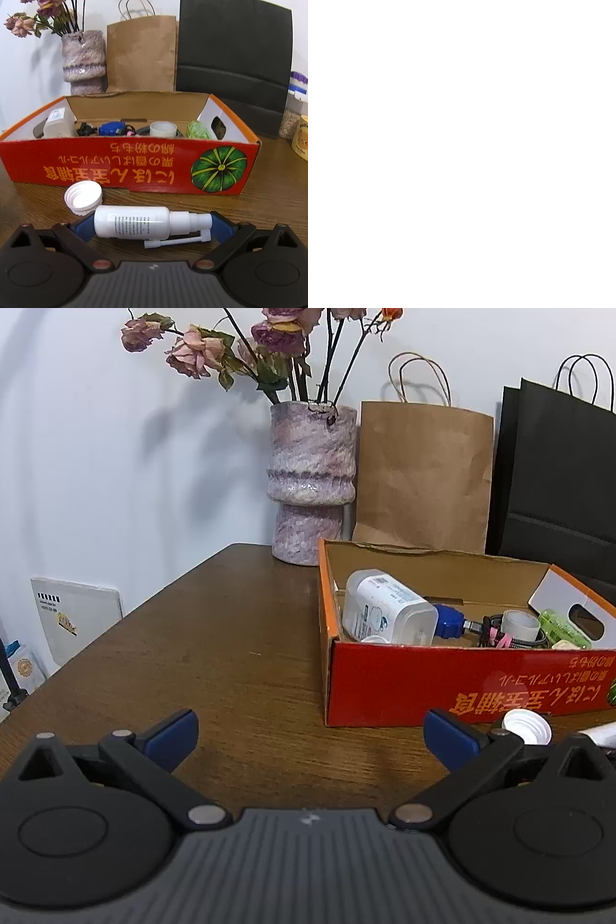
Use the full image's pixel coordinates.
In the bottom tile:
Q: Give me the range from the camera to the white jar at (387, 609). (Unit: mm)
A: 271 millimeters
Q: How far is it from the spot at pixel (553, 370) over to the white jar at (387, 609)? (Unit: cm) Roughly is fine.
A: 55 centimeters
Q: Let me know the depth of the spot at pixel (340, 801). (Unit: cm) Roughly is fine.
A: 18 centimeters
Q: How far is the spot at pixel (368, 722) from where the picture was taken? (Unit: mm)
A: 231 millimeters
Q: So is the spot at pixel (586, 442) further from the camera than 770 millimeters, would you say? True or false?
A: false
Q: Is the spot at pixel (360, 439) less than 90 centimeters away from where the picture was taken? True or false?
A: true
